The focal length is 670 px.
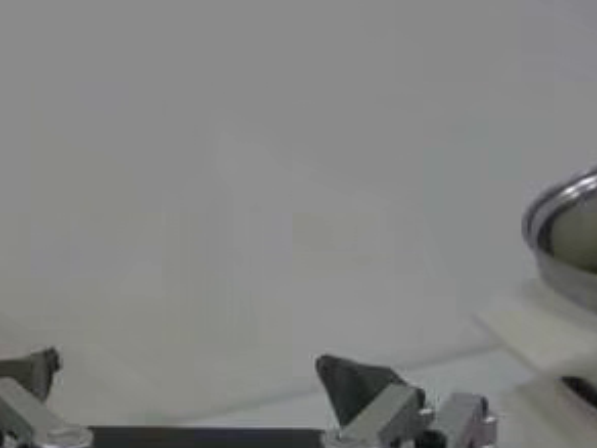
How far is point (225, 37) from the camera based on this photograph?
65.5cm

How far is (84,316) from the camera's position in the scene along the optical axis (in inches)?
27.68

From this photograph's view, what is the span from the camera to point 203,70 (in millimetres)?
660

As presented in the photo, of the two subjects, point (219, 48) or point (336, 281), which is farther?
point (336, 281)

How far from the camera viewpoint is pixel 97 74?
2.137 ft

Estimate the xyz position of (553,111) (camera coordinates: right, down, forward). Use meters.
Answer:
(0.237, -0.108, 0.695)

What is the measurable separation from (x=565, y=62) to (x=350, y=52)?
0.198 m

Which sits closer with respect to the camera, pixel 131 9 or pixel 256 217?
pixel 131 9

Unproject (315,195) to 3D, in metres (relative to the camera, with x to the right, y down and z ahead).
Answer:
(0.014, -0.029, 0.697)

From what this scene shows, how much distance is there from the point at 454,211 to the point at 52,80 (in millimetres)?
426

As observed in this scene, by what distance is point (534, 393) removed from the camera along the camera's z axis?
419mm

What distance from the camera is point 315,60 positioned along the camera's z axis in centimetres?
66.8

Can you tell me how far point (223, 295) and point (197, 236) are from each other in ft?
0.227

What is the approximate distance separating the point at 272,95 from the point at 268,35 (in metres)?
0.058

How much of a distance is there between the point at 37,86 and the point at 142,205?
0.163 m

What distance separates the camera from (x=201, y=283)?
706 mm

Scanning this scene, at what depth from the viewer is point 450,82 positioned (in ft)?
2.238

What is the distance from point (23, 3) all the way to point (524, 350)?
0.550 metres

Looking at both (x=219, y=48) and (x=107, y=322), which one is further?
(x=107, y=322)

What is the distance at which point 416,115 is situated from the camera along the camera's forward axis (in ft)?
2.254

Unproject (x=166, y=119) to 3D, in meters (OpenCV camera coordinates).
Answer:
(-0.134, -0.105, 0.667)
